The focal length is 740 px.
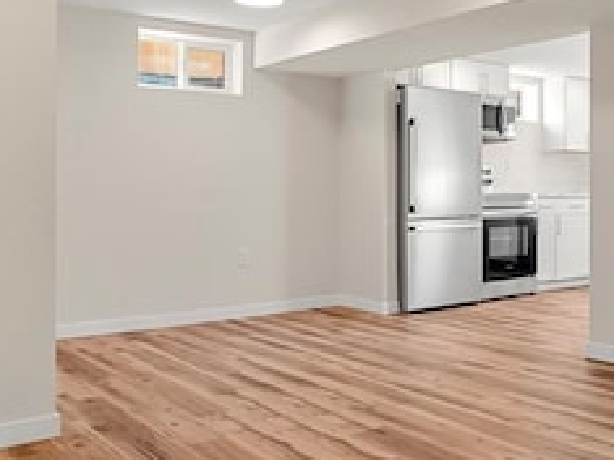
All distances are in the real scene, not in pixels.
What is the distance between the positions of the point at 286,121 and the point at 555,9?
2.98 m

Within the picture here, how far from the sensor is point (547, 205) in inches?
287

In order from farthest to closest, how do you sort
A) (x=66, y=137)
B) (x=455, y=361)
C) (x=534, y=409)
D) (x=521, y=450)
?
(x=66, y=137), (x=455, y=361), (x=534, y=409), (x=521, y=450)

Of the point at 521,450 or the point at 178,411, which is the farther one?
the point at 178,411

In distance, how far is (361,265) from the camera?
633 cm

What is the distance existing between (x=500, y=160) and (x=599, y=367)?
3.99 m

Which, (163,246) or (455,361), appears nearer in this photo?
(455,361)

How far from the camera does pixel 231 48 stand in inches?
239

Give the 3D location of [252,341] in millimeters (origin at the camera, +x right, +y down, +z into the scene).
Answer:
(-320, 726, 5139)

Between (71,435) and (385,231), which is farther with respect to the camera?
(385,231)

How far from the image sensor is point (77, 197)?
5.44 m

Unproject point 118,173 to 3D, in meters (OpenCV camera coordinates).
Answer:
(-1.27, -0.41, 5.57)

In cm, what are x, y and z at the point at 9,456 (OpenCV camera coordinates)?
(-107, 83, 309)

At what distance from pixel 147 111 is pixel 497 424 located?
364 cm

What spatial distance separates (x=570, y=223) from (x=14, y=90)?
5.81 metres

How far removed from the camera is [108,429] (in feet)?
11.0

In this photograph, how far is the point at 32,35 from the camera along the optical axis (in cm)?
317

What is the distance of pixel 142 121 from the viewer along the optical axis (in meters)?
5.65

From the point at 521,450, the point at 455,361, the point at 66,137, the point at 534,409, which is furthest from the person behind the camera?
the point at 66,137

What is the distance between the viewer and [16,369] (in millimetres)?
3221

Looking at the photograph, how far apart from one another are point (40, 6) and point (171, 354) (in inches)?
91.5

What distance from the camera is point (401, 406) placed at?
343cm

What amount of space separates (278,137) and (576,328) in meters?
2.82
